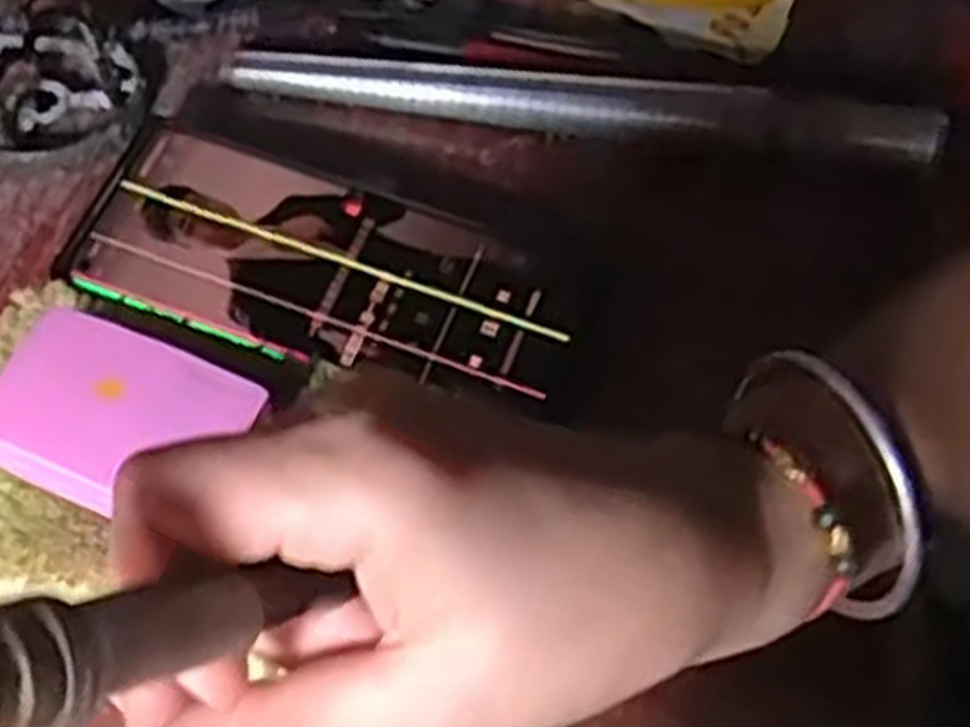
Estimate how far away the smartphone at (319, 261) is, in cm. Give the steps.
Opposite edges: (97, 193), (572, 385)
Physical size across the view ≈ 16.0 cm
Apparent size = √((572 − 97)² + (385 − 193)²) = 512 px
Focal length ≈ 1250 px
Depth = focal length × physical size / apparent size = 1250 × 16.0 / 512 = 39.1 cm
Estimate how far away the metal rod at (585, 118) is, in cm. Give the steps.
Opposite edges: (219, 68), (946, 137)
Physical size across the view ≈ 25.3 cm
Apparent size = √((946 − 219)² + (137 − 68)²) = 730 px
Depth = focal length × physical size / apparent size = 1250 × 25.3 / 730 = 43.3 cm
